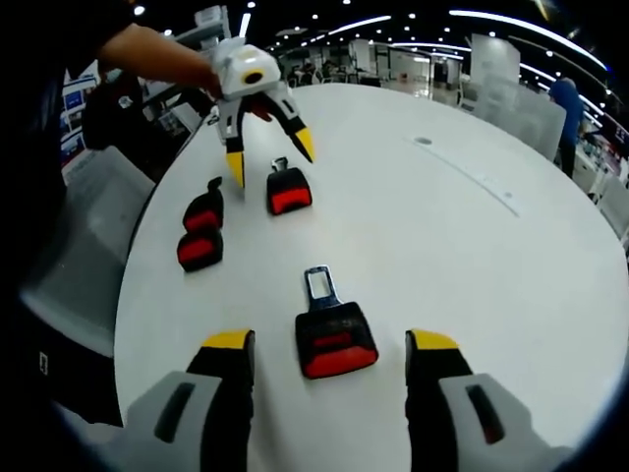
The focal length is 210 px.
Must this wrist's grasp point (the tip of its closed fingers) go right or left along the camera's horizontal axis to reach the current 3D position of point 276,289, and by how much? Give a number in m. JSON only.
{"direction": "left", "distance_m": 0.044}

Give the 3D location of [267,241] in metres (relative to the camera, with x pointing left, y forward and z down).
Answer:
(0.058, 0.216, 0.000)

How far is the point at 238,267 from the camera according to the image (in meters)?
0.20

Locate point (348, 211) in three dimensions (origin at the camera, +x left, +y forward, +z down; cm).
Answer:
(-2.9, 23.4, -3.3)

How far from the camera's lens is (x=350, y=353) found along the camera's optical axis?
11.0cm

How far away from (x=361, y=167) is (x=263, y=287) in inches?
8.87

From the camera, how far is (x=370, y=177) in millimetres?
279

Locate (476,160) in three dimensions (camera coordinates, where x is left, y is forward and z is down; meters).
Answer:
(-0.309, 0.311, -0.162)

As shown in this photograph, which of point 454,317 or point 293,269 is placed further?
point 293,269

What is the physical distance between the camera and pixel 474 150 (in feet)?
1.13

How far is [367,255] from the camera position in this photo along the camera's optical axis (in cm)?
19.1

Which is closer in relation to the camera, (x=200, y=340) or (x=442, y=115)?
(x=200, y=340)

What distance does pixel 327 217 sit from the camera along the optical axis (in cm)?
23.1

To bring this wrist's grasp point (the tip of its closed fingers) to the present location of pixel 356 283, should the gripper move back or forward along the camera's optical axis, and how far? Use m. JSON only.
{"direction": "forward", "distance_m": 0.047}

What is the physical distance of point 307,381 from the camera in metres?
0.12

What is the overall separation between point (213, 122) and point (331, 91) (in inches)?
25.98

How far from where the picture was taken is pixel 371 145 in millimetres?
361

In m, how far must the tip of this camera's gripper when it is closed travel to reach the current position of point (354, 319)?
0.02

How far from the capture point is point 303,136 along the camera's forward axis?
0.25 metres

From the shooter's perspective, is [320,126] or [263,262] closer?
[263,262]

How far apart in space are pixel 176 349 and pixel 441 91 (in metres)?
6.05

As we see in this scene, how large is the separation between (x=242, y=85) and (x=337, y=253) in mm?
229

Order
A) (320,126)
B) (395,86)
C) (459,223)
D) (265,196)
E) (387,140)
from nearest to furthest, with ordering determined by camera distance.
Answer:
(459,223)
(265,196)
(387,140)
(320,126)
(395,86)

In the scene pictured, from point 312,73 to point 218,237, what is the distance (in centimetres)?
634.3

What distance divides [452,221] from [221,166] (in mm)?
419

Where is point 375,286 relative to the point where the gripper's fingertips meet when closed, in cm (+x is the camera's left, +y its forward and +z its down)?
(-4.1, 4.3, -2.4)

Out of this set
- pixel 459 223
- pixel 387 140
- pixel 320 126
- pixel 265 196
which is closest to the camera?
pixel 459 223
